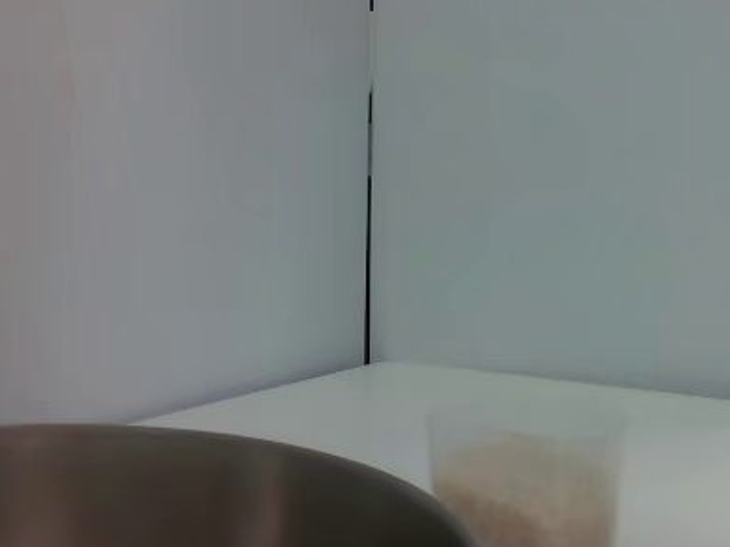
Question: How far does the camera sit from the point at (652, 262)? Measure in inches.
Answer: 33.2 inches, roughly.

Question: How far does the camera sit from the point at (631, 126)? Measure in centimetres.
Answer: That's 84.2 centimetres.

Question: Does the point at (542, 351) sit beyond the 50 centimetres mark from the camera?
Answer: yes

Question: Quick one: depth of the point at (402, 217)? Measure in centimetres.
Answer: 96.4 centimetres.

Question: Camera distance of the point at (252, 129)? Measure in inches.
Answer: 33.0 inches, roughly.

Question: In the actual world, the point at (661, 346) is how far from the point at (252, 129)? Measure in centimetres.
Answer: About 34.4 centimetres apart.

